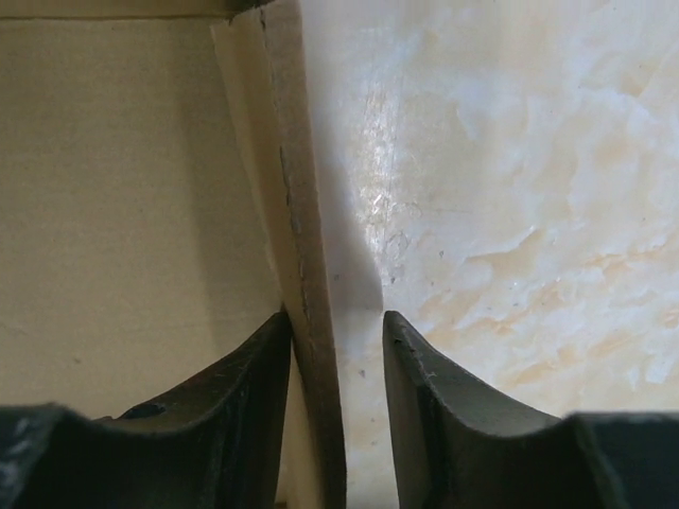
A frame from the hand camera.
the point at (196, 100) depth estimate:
0.121 m
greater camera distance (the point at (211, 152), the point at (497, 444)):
the point at (211, 152)
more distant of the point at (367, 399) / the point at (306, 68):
the point at (367, 399)
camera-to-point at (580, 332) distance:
0.178 m
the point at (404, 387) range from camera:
0.095 m
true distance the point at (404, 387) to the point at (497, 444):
0.054 m
